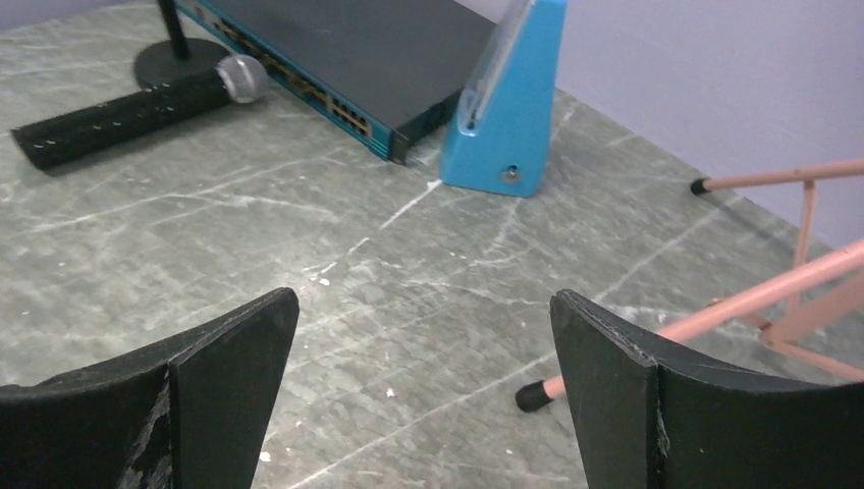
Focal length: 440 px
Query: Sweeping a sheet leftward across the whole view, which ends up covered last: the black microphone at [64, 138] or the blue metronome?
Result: The black microphone
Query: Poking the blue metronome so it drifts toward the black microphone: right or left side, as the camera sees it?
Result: Right
